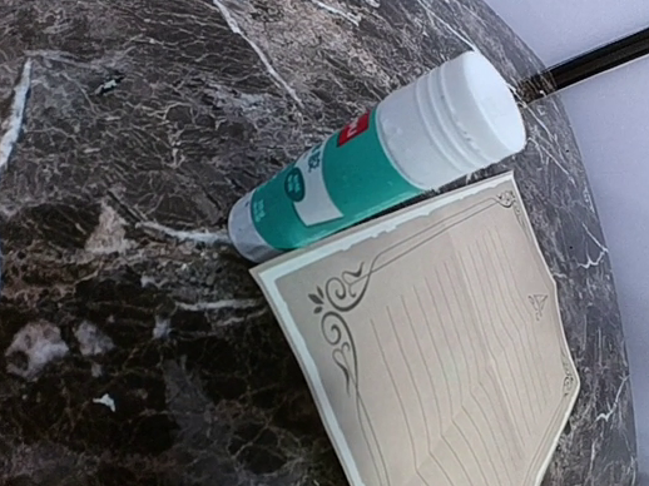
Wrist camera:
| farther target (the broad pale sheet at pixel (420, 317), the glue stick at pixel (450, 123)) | the broad pale sheet |
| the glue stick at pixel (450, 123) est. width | 2.2 centimeters |
